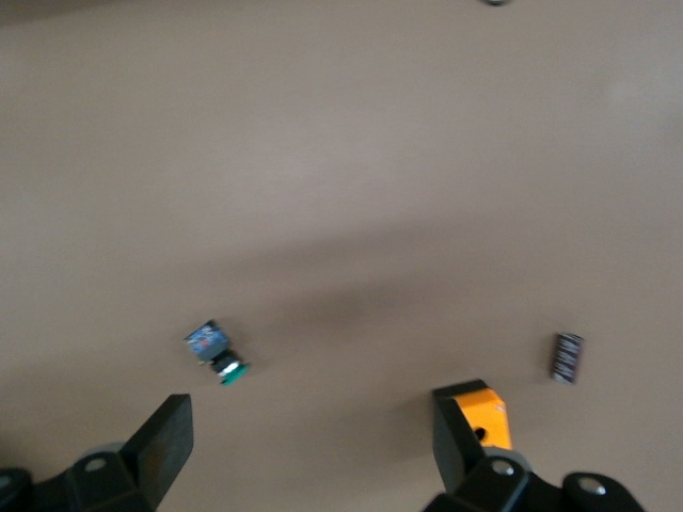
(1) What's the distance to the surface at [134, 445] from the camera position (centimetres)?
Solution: 11.6 cm.
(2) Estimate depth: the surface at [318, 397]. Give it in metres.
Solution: 0.548 m.
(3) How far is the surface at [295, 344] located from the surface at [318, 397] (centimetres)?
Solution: 8.1 cm.
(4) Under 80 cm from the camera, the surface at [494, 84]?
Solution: Yes.
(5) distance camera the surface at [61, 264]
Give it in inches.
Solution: 19.8 in.
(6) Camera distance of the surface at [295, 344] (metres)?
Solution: 0.535 m.
